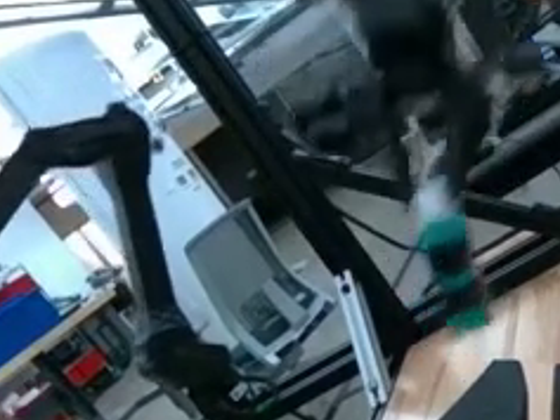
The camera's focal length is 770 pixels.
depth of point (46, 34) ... 166 in
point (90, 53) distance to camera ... 158 in
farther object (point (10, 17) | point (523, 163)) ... point (10, 17)
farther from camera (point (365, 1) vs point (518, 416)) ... point (365, 1)
